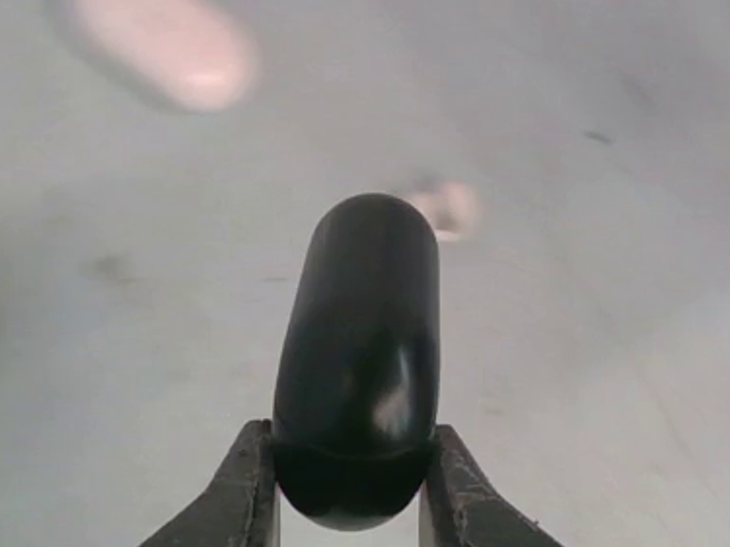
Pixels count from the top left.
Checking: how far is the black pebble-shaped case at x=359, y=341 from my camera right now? 12.6 centimeters.
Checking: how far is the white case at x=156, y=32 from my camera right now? 29.2 centimeters.
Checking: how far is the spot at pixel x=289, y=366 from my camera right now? 12.6 centimeters.
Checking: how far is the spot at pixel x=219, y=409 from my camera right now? 25.9 centimeters.
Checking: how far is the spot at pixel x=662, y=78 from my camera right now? 44.0 centimeters.
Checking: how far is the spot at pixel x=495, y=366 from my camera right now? 31.0 centimeters.
